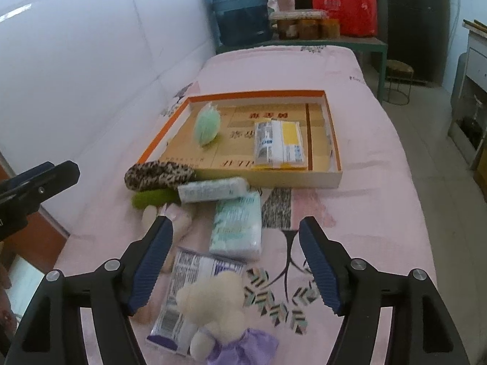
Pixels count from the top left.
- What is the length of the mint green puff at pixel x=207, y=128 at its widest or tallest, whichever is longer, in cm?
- 7.5 cm
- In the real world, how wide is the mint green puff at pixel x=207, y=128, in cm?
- 4.2 cm
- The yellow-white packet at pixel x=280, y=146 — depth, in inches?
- 12.4 in
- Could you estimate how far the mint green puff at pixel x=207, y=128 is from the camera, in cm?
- 35.9 cm
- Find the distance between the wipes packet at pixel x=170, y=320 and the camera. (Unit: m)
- 0.168 m
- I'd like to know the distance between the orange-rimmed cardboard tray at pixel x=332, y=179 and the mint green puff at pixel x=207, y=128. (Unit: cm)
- 20.9 cm
